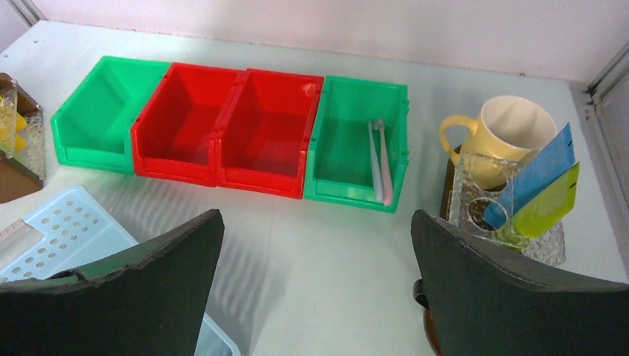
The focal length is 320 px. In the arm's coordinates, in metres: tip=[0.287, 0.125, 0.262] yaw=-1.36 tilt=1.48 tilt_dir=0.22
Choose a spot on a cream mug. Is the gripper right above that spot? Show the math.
Cream mug: pixel (512, 129)
Spot straight below the gripper: (332, 319)
Offset right in the picture ≈ 0.227 m
Offset up in the picture ≈ 0.200 m
Picture right, in the arm's axes = (cos(yaw), sin(yaw)) = (cos(-1.36), sin(-1.36)) = (0.209, -0.978)
Picture up, in the arm's axes = (-sin(yaw), cos(yaw)) = (0.978, 0.209)
Move = offset right × picture right + offset up × picture up = 0.227 × (0.209, -0.978) + 0.200 × (0.978, 0.209) = (0.243, -0.180) m
Target = tip + move = (0.287, 0.125) + (0.243, -0.180) = (0.530, -0.055) m
Distance to move = √(0.243² + (-0.180)²) = 0.302 m
Lined up (within 0.02 m)? 0.302 ≥ 0.02, so no
